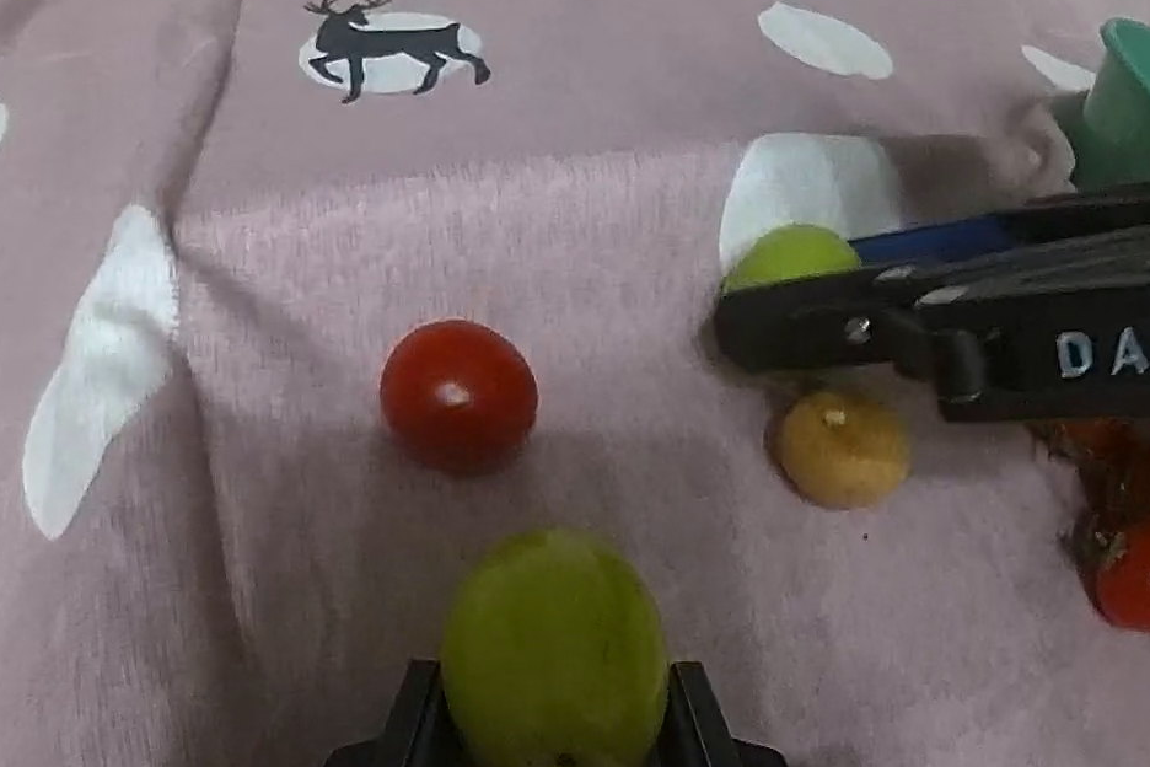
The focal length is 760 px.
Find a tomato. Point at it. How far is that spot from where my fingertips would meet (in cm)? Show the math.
Where the fingertips would meet: at (556, 684), depth ≈ 13.1 cm
Tomato: at (457, 393), depth ≈ 13.9 cm
Ahead = object depth − fingertip depth = 13.9 − 13.1 = 0.8 cm
Right of the fingertips ≈ -1.8 cm
Down from the fingertips ≈ -5.2 cm
Total distance = √(ahead² + right² + down²) = √(0.8² + (-1.8)² + (-5.2)²) = 5.6 cm
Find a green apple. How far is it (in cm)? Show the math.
Location: (553, 648)
Edge pixels: (445, 694), (664, 650)
Apparent span = √((664 − 445)² + (694 − 650)²) = 223 px
Real span ≈ 3.2 cm
Depth = focal length × real span / apparent span = 760 × 3.2 / 223 = 10.9 cm
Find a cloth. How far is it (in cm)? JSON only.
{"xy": [7, 526], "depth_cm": 13.2}
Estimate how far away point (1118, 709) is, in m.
0.135
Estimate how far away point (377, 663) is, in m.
0.128
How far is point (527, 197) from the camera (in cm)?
16.4
